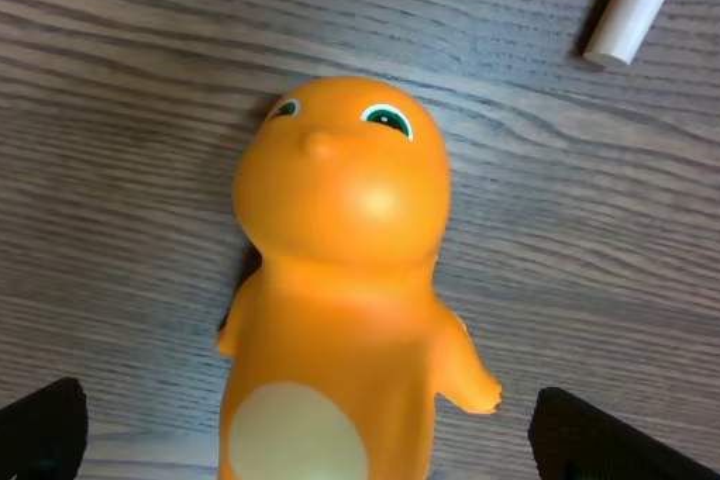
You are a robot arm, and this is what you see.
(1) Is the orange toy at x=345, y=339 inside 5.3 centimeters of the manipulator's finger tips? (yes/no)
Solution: yes
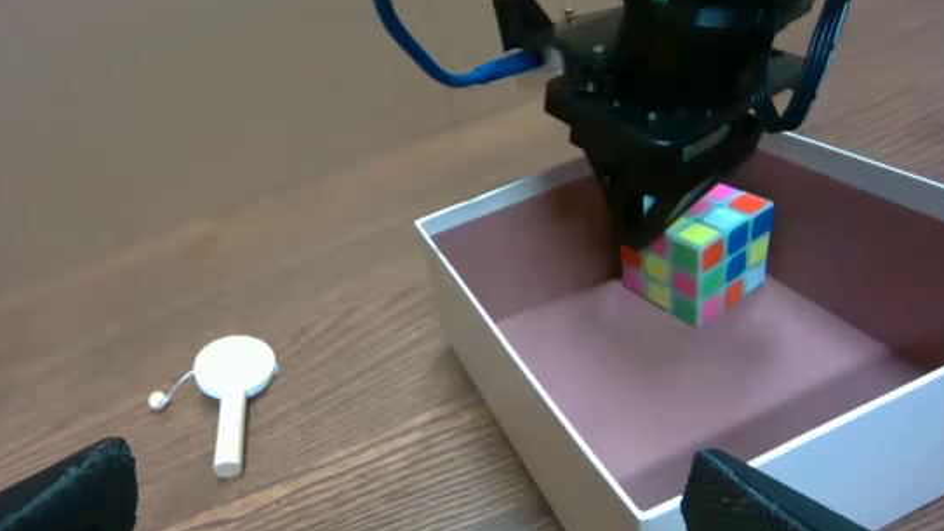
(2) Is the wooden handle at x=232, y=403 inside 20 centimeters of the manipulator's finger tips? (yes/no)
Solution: no
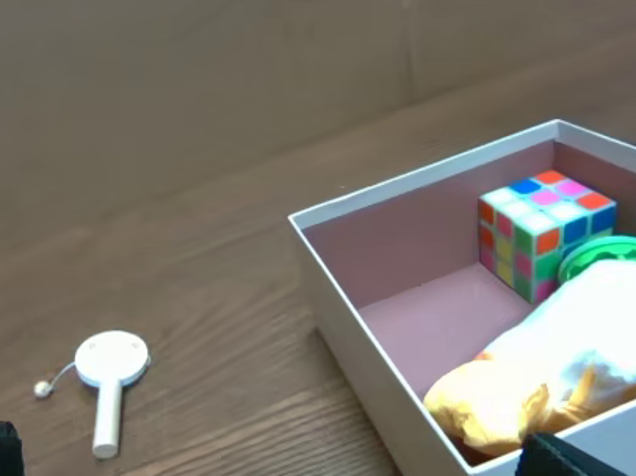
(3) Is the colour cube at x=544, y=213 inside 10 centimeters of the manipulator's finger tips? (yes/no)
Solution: no
